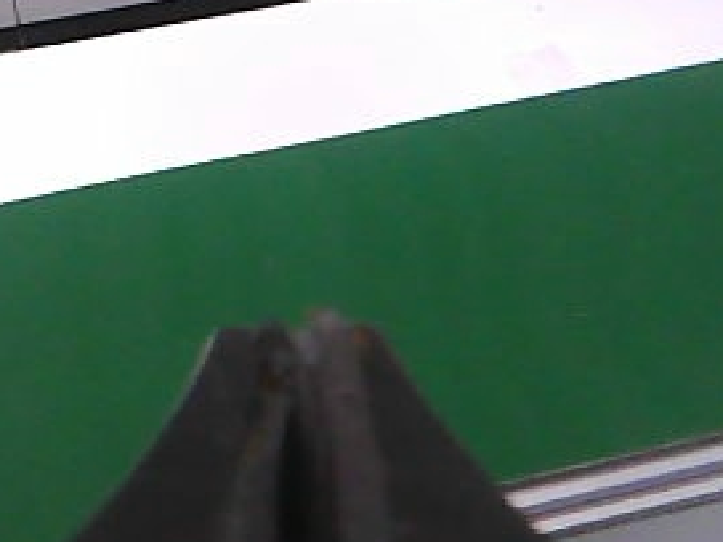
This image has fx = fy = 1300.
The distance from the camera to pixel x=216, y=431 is 9 cm.
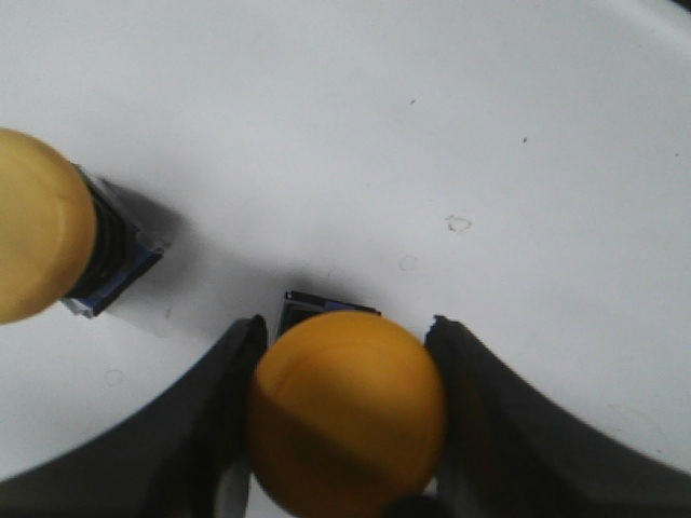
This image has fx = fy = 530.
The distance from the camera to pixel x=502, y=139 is 20 cm.
